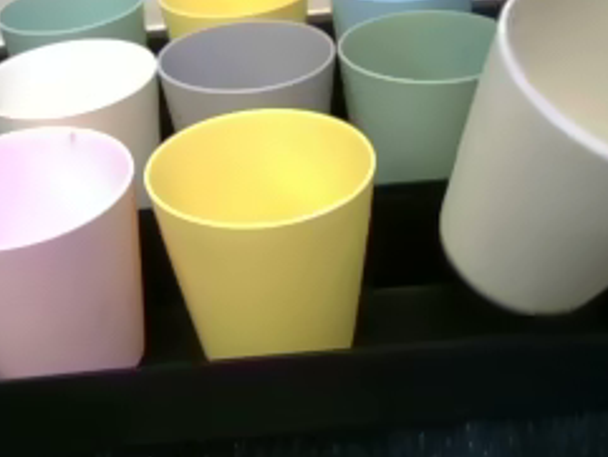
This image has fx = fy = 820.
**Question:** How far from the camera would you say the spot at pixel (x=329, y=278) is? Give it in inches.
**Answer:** 10.4 in.

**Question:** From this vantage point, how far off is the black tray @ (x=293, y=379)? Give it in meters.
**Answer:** 0.265 m.

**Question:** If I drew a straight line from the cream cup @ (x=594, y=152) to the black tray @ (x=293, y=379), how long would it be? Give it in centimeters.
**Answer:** 12.4 cm.

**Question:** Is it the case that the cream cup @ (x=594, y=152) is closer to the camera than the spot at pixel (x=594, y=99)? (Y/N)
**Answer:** Y.

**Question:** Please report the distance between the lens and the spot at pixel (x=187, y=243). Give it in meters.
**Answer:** 0.255 m.

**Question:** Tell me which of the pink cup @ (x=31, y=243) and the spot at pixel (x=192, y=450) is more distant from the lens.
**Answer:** The spot at pixel (x=192, y=450).

